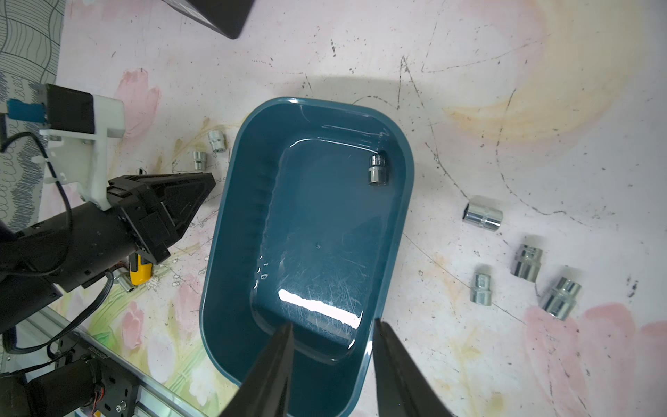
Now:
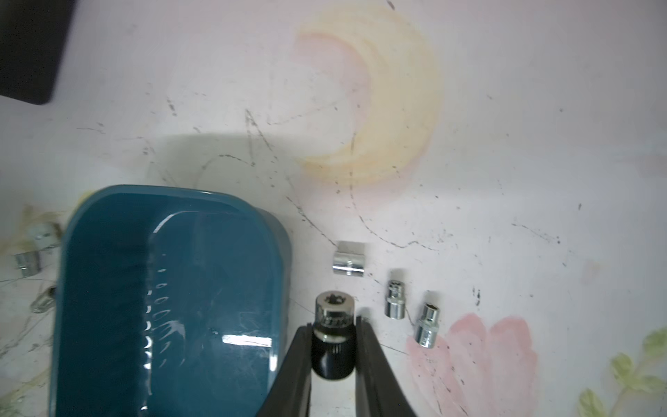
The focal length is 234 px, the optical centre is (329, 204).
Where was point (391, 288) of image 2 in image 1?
[526, 249]
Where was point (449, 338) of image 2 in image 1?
[581, 322]
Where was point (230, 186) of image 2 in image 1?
hidden
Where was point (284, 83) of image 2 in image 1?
[447, 34]
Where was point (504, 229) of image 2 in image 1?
out of view
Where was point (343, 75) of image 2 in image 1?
[515, 29]
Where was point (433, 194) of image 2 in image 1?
[599, 165]
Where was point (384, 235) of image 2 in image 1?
[525, 197]
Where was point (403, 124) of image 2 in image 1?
[578, 86]
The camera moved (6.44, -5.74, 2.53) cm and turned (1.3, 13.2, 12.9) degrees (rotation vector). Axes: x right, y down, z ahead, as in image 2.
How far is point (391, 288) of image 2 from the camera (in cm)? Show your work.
Match in image 1: (526, 249)
Lens distortion: small
Corrected for the turn = (526, 249) rotated by (-1.3, -13.2, -12.9) degrees = (453, 214)
Parallax in y = 214 - 288 = -74 px
Pixels from centre = 214 - 204 = 10 px
Depth = (focal length · move down - pixels from centre · move ahead) / parallax = (234 · (-5.74) - 10 · 2.53) / (-74) = (-1343.16 - 25.3) / (-74) = -1368.46 / (-74) = 18.5 cm
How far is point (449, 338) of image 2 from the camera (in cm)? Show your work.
Match in image 1: (581, 322)
Lens distortion: small, but non-square pixels can throw off triangulation
Depth ≈ 20.1 cm
